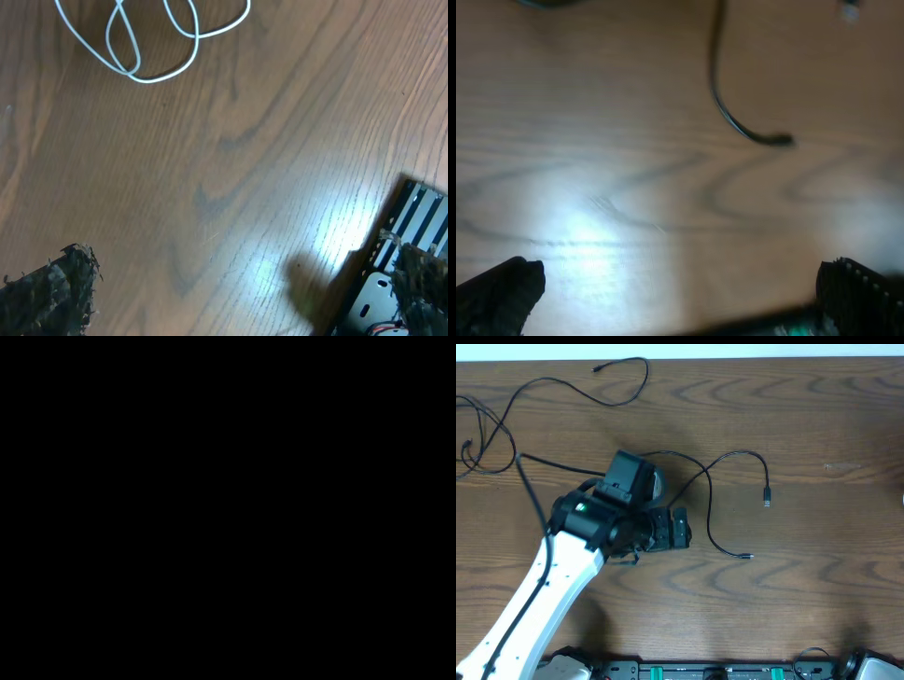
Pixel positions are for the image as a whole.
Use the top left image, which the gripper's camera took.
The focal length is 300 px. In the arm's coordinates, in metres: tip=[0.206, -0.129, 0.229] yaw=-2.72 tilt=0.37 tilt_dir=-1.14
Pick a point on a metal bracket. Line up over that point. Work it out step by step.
Metal bracket: at (412, 232)
Spot straight below the gripper: (238, 184)
Offset right in the image ~ 0.190 m
Offset up in the image ~ -0.051 m
Image right, in the arm's axes = (cos(yaw), sin(yaw)) = (cos(-2.72), sin(-2.72)) = (-0.912, -0.409)
Image up, in the arm's axes = (-sin(yaw), cos(yaw)) = (0.409, -0.912)
Move = offset right * image right + offset up * image up = 0.190 * (-0.912, -0.409) + (-0.051) * (0.409, -0.912) = (-0.194, -0.031) m
Target = tip + move = (0.206, -0.129) + (-0.194, -0.031) = (0.012, -0.160) m
Distance to move = sqrt((-0.194)**2 + (-0.031)**2) = 0.196 m
Lined up to begin with (within 0.02 m)? 0.196 >= 0.02, so no
